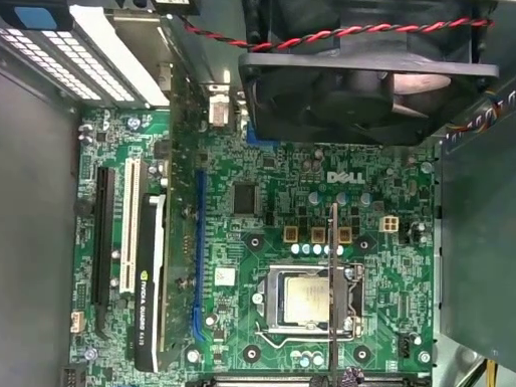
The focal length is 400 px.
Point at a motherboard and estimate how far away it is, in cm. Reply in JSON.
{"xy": [204, 299], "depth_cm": 26.9}
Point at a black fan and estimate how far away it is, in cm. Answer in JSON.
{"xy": [377, 89], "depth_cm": 16.6}
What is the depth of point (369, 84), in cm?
16.3
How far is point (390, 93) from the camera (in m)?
0.171
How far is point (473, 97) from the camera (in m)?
0.157
